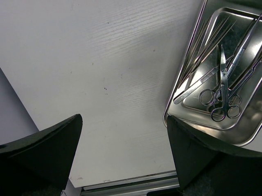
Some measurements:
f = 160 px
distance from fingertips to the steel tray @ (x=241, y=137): 0.245 meters.
